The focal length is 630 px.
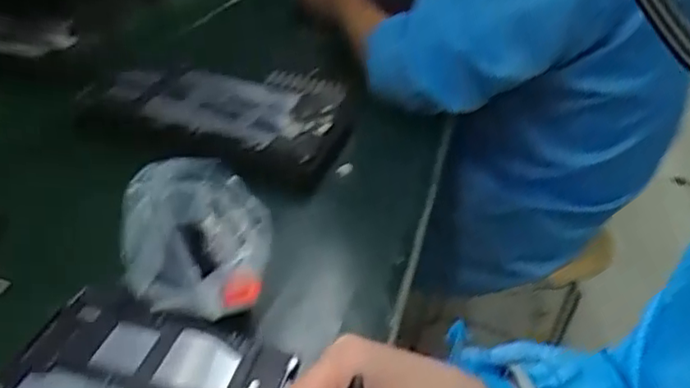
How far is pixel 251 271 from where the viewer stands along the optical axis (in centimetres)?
41.4

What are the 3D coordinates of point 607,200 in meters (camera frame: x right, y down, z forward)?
(0.366, 0.009, 0.872)

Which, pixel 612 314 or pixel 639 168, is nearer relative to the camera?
pixel 639 168

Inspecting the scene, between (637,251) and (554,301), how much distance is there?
2.297 feet

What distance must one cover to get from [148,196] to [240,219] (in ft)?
0.219

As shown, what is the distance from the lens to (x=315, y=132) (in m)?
0.627

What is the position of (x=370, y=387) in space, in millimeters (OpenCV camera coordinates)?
(10, 80, 260)

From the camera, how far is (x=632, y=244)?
205.2cm

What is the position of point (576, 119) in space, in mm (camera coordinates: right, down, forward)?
(301, -97, 816)

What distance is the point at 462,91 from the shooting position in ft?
2.322

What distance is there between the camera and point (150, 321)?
0.394 meters

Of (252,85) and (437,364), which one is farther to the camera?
(252,85)

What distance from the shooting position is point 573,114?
818 millimetres

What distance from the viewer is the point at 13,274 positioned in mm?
879

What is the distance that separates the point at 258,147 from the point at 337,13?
40.1cm

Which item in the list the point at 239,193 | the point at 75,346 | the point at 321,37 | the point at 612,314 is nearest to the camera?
the point at 75,346

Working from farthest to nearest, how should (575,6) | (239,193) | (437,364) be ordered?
1. (575,6)
2. (239,193)
3. (437,364)

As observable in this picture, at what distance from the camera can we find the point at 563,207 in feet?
2.859

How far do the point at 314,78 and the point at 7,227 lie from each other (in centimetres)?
43.8

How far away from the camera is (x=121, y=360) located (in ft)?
1.177

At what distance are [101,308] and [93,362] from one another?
0.044 metres

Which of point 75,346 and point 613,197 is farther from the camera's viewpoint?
point 613,197

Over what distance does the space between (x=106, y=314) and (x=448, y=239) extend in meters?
0.652
